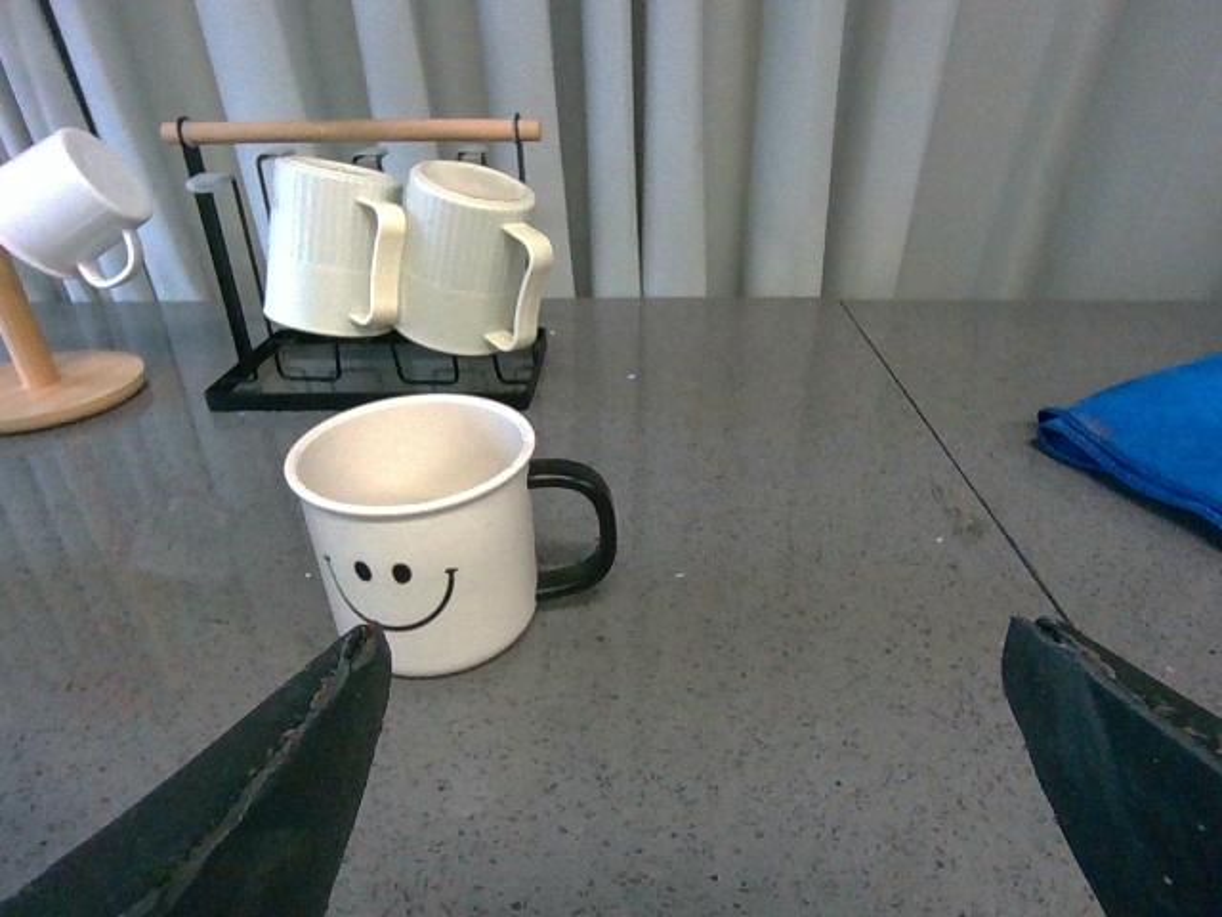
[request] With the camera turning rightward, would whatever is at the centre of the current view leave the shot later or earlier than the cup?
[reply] later
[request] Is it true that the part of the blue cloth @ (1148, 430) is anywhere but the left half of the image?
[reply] yes
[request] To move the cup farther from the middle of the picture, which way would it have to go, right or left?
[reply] left
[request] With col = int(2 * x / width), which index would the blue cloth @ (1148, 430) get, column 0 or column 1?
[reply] column 1
